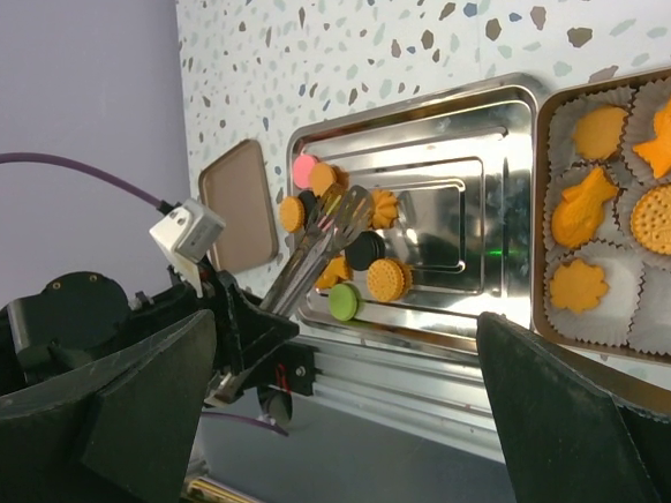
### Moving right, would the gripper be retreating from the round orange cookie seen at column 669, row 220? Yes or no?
no

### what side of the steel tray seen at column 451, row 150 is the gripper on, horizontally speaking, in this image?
left

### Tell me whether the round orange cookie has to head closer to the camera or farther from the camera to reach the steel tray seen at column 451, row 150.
farther

